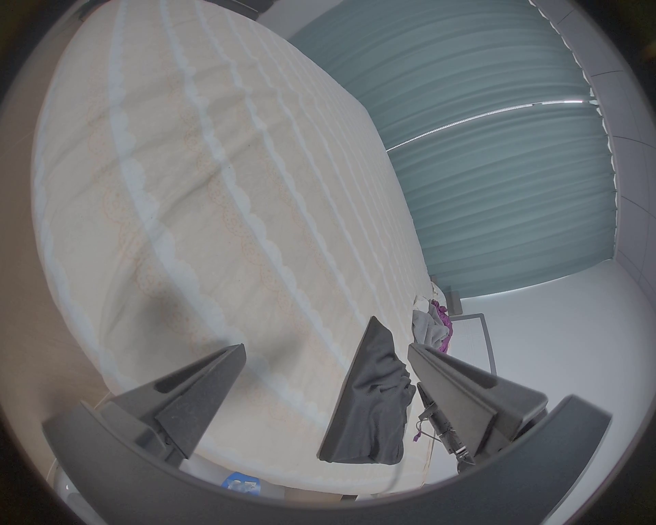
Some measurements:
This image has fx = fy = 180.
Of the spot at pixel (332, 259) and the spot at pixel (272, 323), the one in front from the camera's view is the spot at pixel (272, 323).
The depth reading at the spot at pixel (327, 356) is 0.193m.
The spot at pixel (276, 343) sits 0.144m from the camera.
